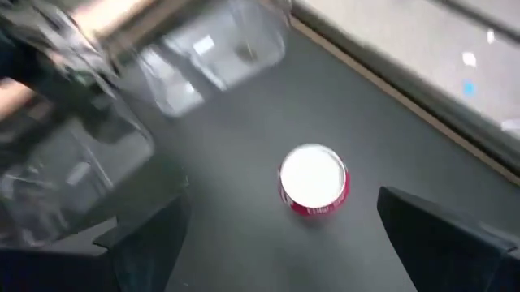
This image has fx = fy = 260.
Q1. Is the red can leftward or rightward of the gripper? Tell me briefly.
A1. Right!

Q2. Given the gripper's current pointing direction, how far ahead of the fingertips is the red can? [centimeters] Tell me briefly.
A2. That'd be 10.8 centimetres.

